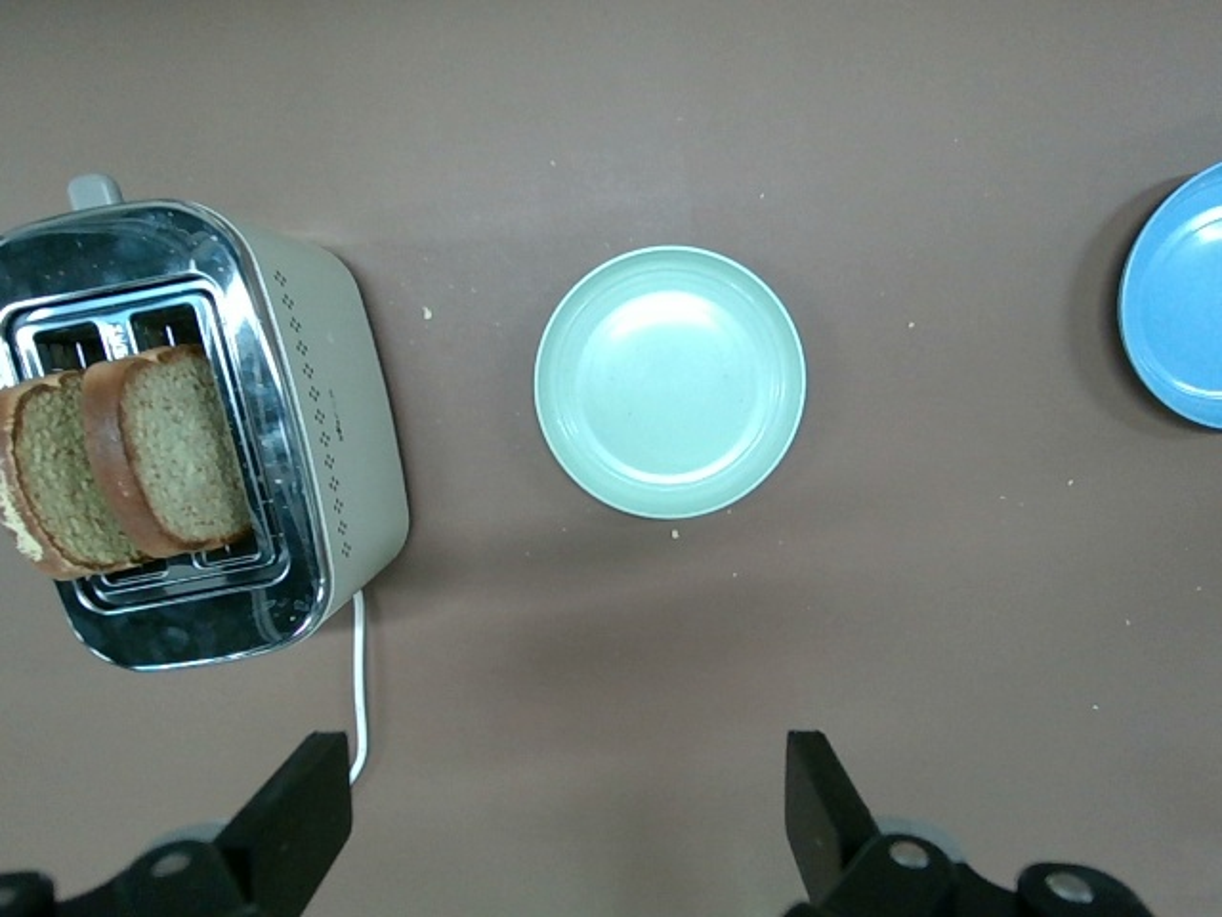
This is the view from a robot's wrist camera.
If the camera pans right, does the blue plate at (1173, 272) leave the frame later or earlier than whatever is at the centre right now? Answer: Later
If this photo were printed and then turned round through a full circle, which side would the blue plate at (1173, 272) be on, left or right? Answer: Right
